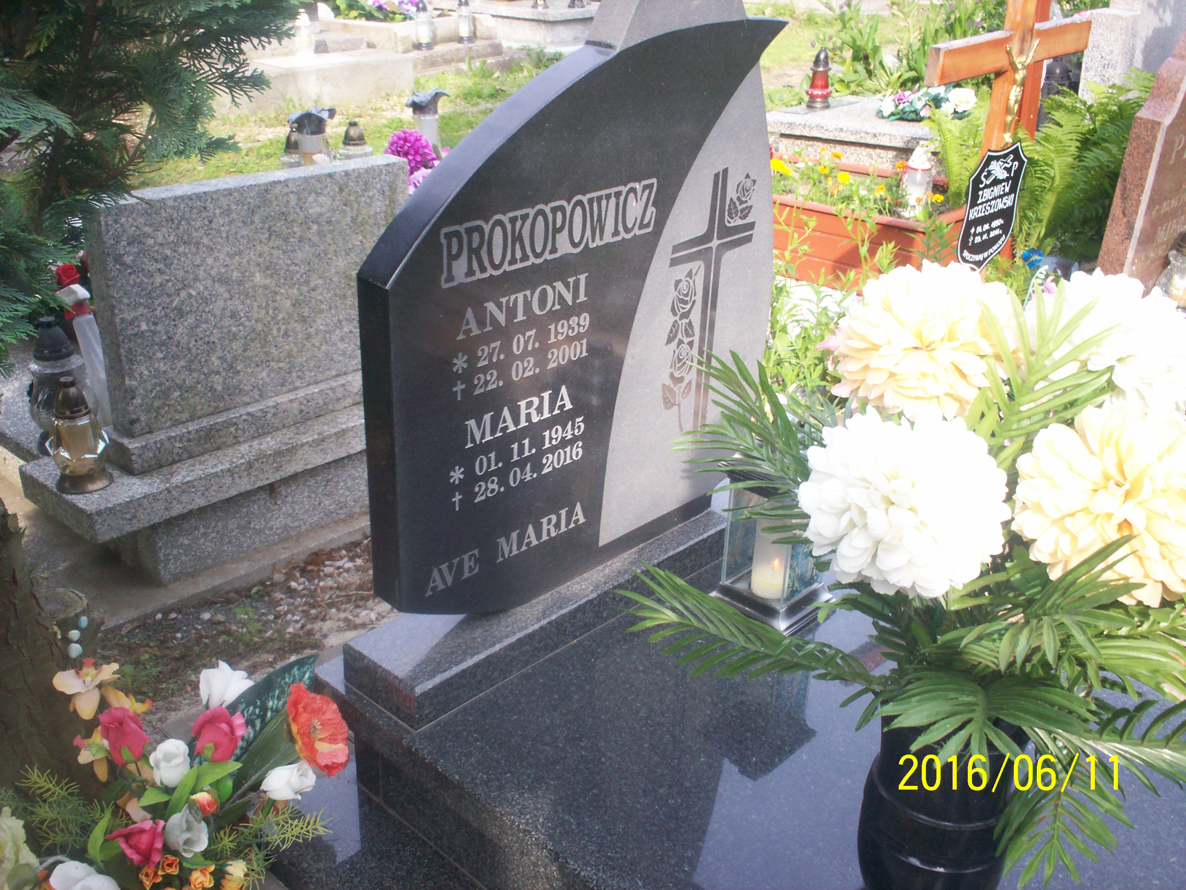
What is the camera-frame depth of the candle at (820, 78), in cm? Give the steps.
Opposite edges: (825, 48), (815, 109)
Physical span across the line of sight ≈ 28.2 cm
Span in the image = √((825 − 815)² + (109 − 48)²) = 62 px
Focal length ≈ 1230 px
Depth = focal length × physical span ÷ span in the image = 1230 × 28.2 ÷ 62 = 559.5 cm
